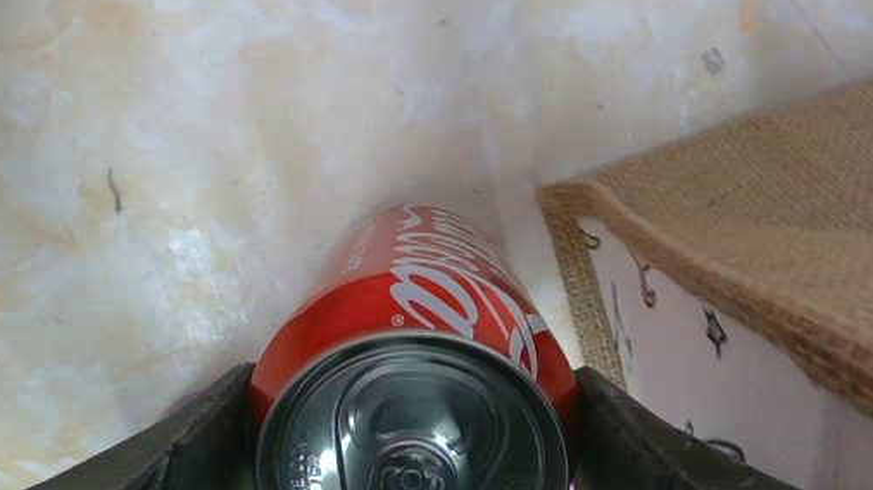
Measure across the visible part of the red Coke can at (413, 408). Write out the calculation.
True size ≈ 5.8 cm
Edge pixels: (254, 408), (571, 408)
Apparent size = 571 − 254 = 317 px
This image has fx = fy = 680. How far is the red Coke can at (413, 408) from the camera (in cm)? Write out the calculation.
Distance = focal length × true size ÷ apparent size = 680 × 5.8 ÷ 317 = 12.4 cm
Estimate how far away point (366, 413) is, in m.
0.115
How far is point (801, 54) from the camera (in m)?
0.203
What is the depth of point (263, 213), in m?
0.218
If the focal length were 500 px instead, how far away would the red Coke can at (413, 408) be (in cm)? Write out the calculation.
Distance = focal length × true size ÷ apparent size = 500 × 5.8 ÷ 317 = 9.1 cm
